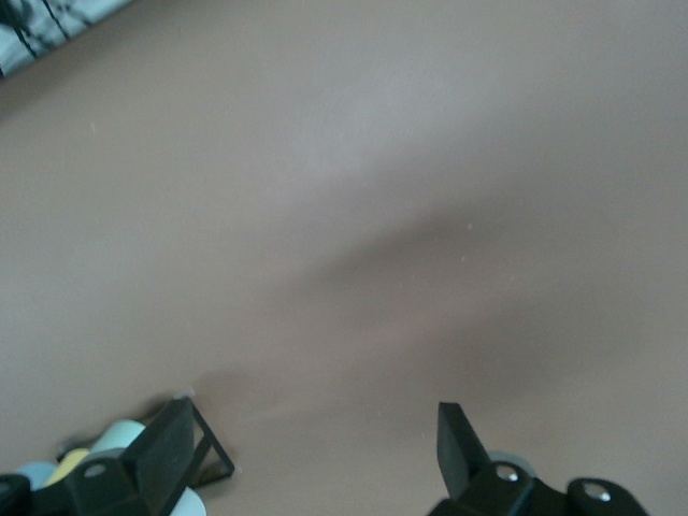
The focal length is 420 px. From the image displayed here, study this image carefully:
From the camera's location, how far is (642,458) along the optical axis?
530 mm

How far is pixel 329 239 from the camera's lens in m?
0.49

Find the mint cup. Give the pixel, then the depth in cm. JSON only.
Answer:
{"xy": [118, 435], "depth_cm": 46.2}

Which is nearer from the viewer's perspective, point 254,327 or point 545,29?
point 545,29

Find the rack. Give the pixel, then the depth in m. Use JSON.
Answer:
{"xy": [210, 452], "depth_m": 0.575}

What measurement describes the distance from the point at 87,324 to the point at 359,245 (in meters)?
0.38

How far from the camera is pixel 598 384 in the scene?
510mm

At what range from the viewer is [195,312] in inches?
20.79

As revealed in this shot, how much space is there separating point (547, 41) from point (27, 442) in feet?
2.79

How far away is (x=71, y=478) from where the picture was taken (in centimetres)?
10.3

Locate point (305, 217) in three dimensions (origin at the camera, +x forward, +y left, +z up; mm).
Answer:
(486, 48, 49)

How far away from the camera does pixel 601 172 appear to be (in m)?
0.45

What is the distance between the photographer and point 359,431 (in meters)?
0.55

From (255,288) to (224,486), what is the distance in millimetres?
310

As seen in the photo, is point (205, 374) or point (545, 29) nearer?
point (545, 29)

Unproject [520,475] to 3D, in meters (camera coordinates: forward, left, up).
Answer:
(0.103, -0.043, -0.054)

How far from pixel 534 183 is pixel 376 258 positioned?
0.636ft

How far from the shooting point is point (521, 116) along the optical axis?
43.9cm
